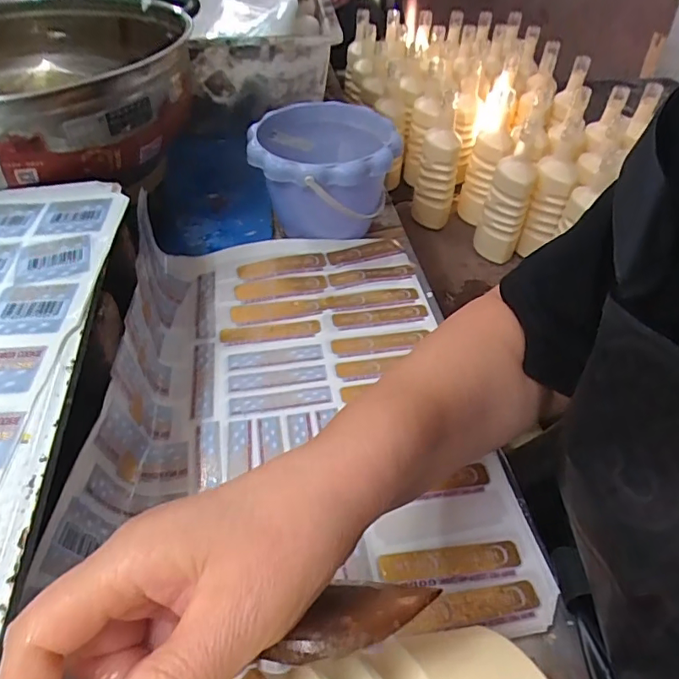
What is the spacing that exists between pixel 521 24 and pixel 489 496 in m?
1.467

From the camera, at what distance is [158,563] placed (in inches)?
6.67

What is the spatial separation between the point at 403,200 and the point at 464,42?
49.6 cm

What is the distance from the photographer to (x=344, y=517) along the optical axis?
7.23 inches

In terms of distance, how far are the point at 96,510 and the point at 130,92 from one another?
32.3 centimetres

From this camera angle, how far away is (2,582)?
0.210 meters

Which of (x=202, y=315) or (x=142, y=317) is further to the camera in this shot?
(x=202, y=315)

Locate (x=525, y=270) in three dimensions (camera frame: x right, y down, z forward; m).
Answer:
(0.124, -0.046, 0.346)

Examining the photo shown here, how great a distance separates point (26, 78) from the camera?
546 millimetres

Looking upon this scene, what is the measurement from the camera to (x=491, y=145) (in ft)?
3.243

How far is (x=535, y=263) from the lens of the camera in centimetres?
34.0

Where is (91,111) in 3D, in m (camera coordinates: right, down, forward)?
(-0.187, -0.173, 0.391)

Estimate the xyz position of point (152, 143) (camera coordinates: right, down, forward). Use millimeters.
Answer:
(-163, -171, 452)

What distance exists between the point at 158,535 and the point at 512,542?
25.8 centimetres

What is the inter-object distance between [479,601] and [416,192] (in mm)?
922

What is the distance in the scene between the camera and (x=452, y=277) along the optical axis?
1.001m

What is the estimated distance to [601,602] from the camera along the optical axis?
10.26 inches

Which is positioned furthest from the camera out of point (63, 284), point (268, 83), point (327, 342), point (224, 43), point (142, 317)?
point (268, 83)

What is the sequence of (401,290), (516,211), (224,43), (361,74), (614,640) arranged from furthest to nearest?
1. (361,74)
2. (516,211)
3. (224,43)
4. (401,290)
5. (614,640)

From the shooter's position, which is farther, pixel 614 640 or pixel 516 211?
pixel 516 211

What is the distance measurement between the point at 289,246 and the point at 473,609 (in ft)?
1.219

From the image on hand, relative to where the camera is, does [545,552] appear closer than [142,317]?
Yes

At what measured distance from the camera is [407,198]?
4.127 feet
